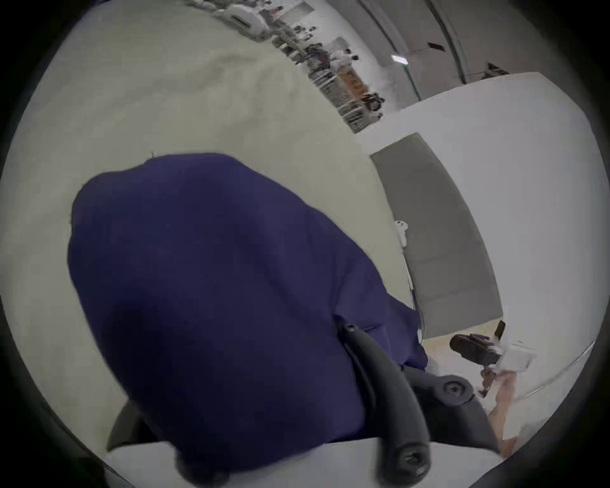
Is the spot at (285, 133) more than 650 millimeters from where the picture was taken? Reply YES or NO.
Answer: NO
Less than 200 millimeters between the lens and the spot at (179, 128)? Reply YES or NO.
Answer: YES
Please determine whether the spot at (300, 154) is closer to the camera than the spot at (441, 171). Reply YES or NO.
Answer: YES
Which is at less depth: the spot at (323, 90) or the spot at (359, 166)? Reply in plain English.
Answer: From the camera's viewpoint, the closer of the spot at (323, 90) and the spot at (359, 166) is the spot at (359, 166).
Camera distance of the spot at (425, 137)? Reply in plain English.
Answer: The camera is separated from the spot at (425, 137) by 822 millimeters.
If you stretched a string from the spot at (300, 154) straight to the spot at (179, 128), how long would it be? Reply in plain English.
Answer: The spot at (179, 128) lies at a distance from the spot at (300, 154) of about 200 millimeters.
